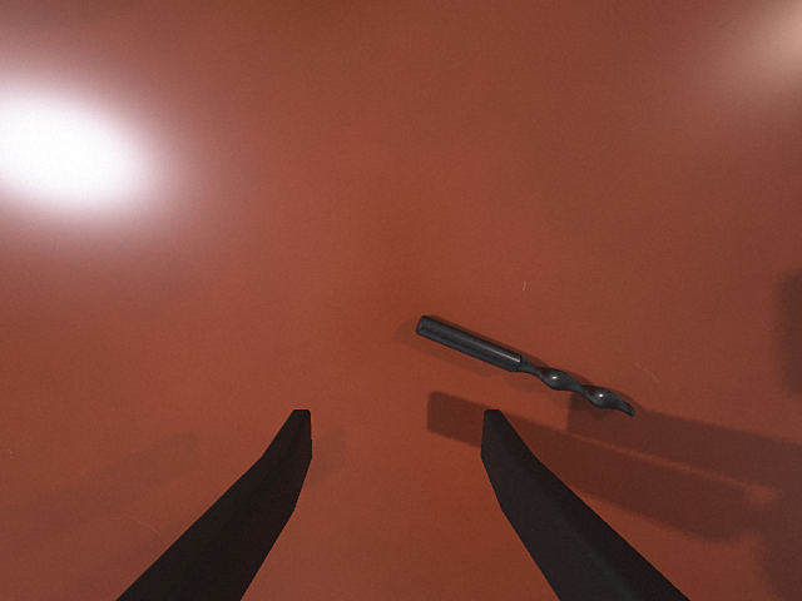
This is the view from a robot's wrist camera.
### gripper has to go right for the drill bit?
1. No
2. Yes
2. Yes

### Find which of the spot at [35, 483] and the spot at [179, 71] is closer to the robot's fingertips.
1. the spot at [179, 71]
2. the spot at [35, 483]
1. the spot at [179, 71]

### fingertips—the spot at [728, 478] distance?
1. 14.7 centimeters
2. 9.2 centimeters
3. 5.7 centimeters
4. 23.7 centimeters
1. 14.7 centimeters

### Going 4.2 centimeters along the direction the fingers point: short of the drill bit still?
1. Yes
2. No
2. No

